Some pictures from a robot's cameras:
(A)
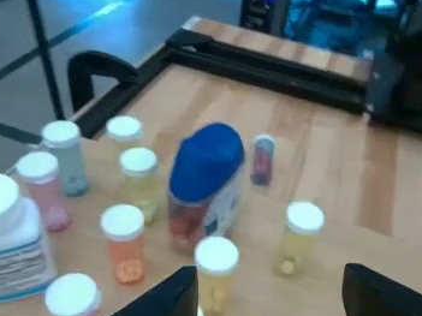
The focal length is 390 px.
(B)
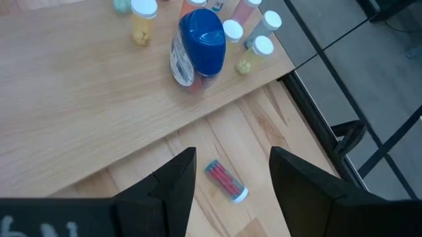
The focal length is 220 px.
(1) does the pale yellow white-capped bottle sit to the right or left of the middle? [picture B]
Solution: Left.
